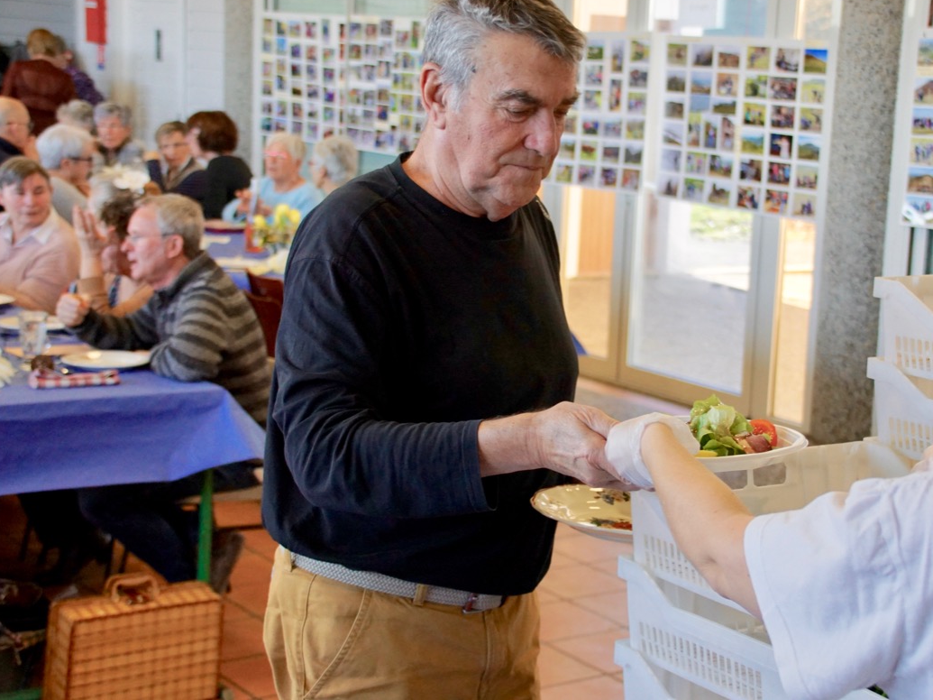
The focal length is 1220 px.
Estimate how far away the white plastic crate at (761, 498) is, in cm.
174.5
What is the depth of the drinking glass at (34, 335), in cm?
355.7
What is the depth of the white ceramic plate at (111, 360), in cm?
349.2
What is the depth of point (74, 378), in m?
3.266
